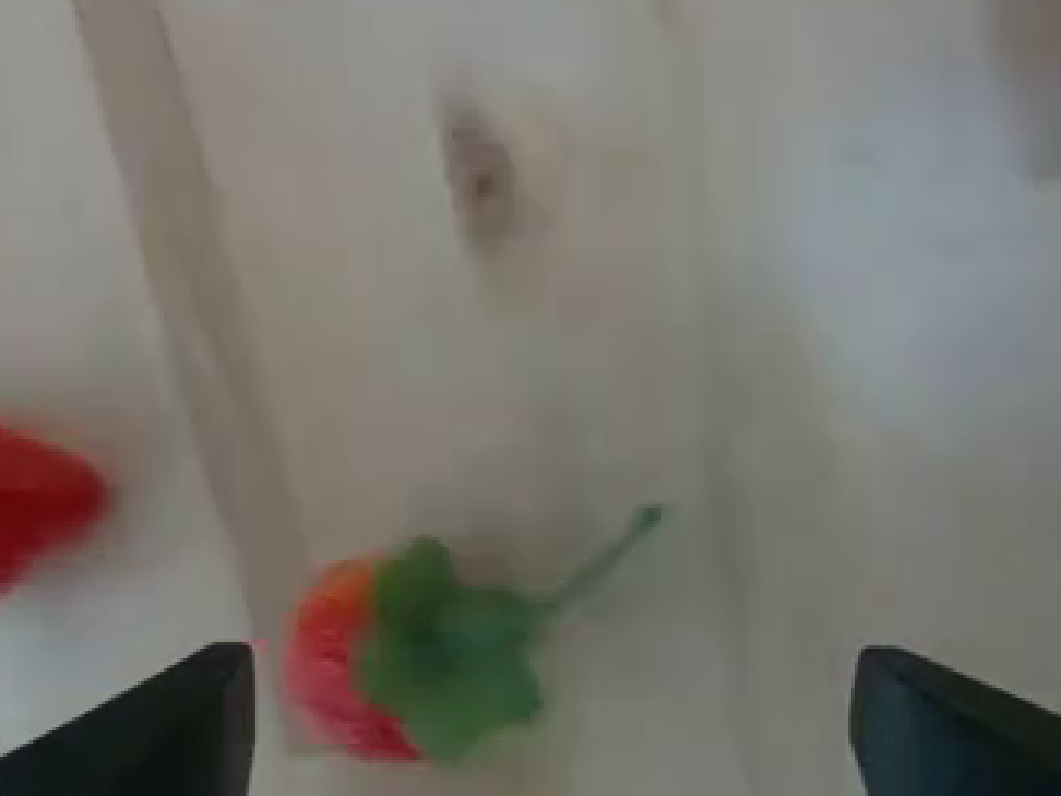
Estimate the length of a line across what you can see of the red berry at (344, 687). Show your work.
Physical size ~ 2.2 cm
Edge pixels: (318, 583), (363, 758)
Size in pixels = sqrt((363 - 318)**2 + (758 - 583)**2) = 181 px
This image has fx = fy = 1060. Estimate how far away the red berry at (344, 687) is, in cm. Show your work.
Depth = focal length * physical size / size in pixels = 1060 * 2.2 / 181 = 12.9 cm
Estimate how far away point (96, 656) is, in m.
0.153
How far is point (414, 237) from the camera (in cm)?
13.7
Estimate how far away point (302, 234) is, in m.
0.140
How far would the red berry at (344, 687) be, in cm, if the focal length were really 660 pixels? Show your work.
Depth = focal length * physical size / size in pixels = 660 * 2.2 / 181 = 8.0 cm
